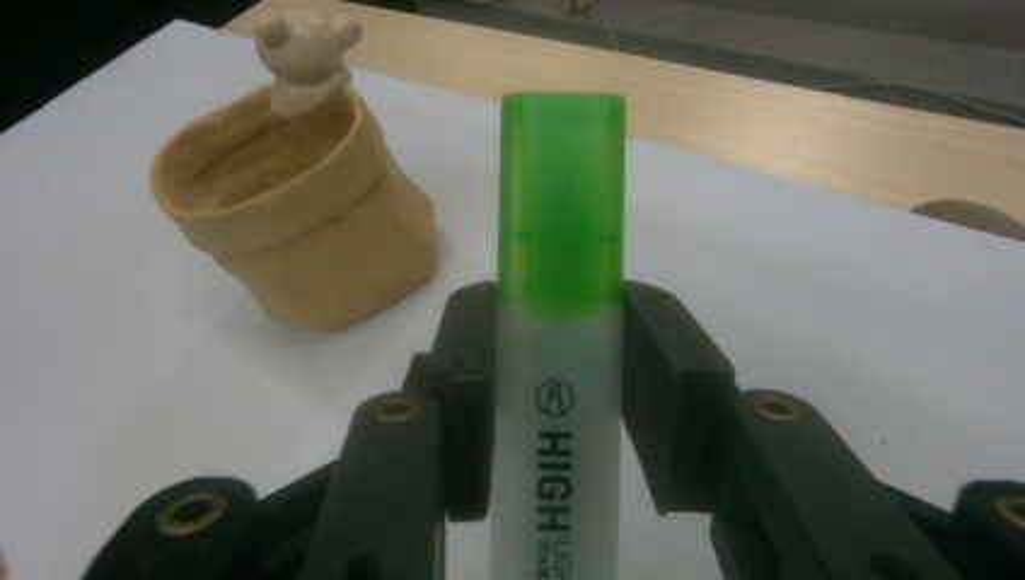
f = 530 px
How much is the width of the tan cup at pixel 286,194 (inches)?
roughly 2.7in
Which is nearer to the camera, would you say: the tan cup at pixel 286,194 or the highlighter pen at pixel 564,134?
the highlighter pen
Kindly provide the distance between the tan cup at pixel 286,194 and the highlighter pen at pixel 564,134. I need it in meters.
roughly 0.105m
